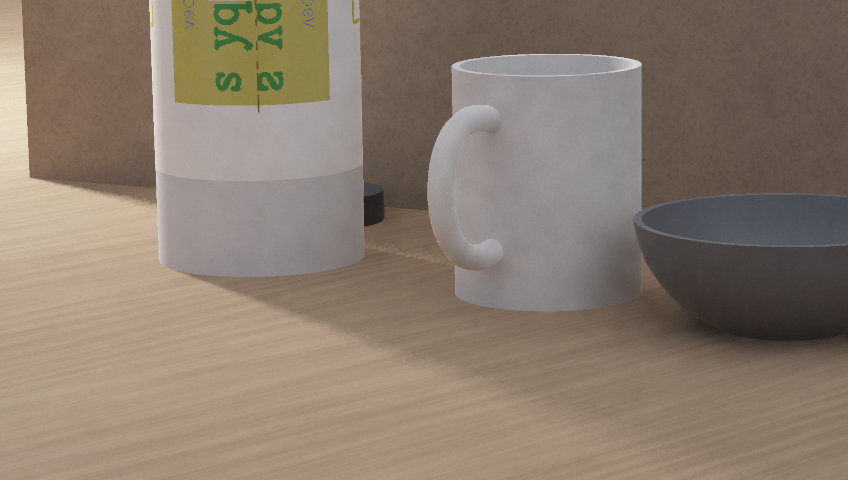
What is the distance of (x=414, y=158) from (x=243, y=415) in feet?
1.269

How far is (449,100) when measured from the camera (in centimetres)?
120.0

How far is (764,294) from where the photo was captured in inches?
35.81

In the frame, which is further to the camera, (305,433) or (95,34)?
(95,34)

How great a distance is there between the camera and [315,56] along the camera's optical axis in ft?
3.475

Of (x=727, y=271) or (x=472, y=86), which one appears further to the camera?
(x=472, y=86)

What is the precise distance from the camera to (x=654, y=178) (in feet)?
3.788

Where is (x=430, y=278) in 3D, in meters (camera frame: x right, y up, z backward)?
(0.003, -0.016, -1.058)

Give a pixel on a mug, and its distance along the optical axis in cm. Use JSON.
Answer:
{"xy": [541, 181], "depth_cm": 98.3}

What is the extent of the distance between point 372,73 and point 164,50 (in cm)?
17.1

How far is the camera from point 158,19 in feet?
3.513

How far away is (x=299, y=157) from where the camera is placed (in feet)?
3.486

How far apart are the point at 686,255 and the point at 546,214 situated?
0.274 ft

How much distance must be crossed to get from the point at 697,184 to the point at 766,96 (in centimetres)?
5.2

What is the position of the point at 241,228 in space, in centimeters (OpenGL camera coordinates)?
(-7.5, 0.5, -106.4)

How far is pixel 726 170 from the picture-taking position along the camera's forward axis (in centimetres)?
113.6

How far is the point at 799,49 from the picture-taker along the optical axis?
1110 millimetres
